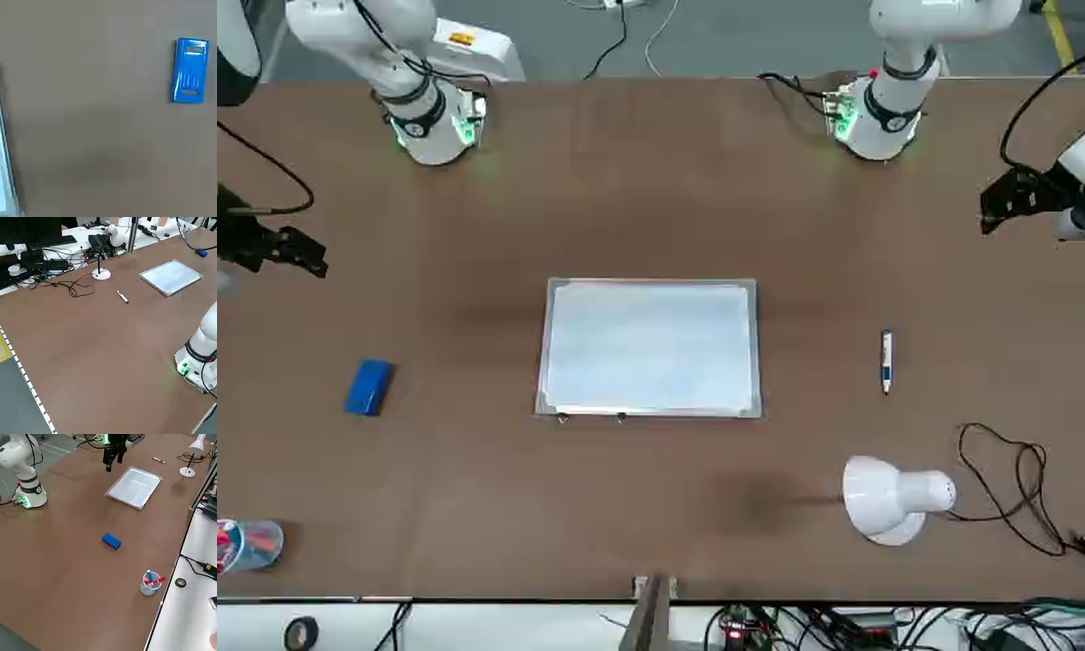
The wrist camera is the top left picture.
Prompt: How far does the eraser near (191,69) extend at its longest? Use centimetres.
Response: 11.0

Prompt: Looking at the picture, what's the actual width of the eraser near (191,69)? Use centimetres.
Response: 5.8

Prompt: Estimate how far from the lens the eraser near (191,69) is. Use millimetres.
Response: 509

